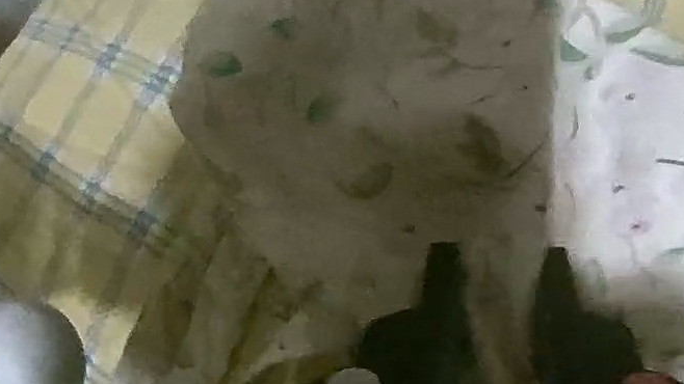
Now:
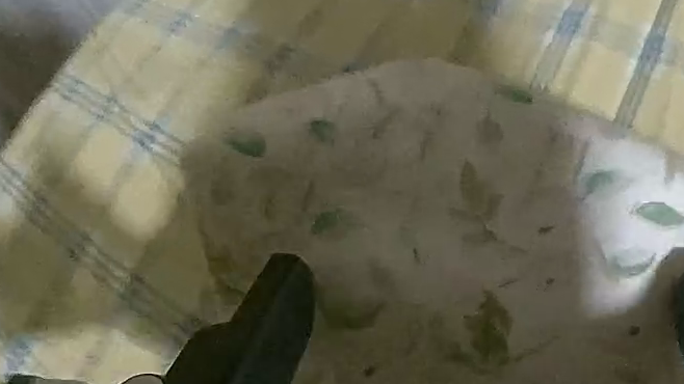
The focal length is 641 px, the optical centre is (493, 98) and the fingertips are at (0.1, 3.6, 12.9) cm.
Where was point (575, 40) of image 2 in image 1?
out of view
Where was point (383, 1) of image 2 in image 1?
out of view
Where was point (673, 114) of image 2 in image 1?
out of view
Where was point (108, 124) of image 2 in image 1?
[71, 51]
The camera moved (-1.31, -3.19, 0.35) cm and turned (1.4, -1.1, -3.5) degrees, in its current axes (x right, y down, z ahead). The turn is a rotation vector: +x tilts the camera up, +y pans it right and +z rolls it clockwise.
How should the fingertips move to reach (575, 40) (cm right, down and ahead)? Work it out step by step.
Match in image 1: out of view, so can't triangulate
Depth by eye ≈ 20.6 cm
Right of the camera = (x - centre x) · depth / focal length = (575 - 493) · 20.6 / 641 = 2.6 cm
Down from the camera = (y - centre y) · depth / focal length = (40 - 98) · 20.6 / 641 = -1.9 cm
From the fingertips = (right, down, depth) - fingertips = (2.6, -1.9, 20.6) - (0.1, 3.6, 12.9) = (2.5, -5.5, 7.7) cm
Between the fingers? no
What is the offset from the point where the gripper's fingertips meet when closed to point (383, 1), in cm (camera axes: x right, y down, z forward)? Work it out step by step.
Match in image 1: out of view, so can't triangulate
Depth by eye ≈ 22.5 cm
Right of the camera ≈ -4.0 cm
Down from the camera ≈ -3.5 cm
From the fingertips = (right, down, depth) - fingertips = (-4.0, -3.5, 22.5) - (0.1, 3.6, 12.9) = (-4.1, -7.1, 9.6) cm
Between the fingers? no
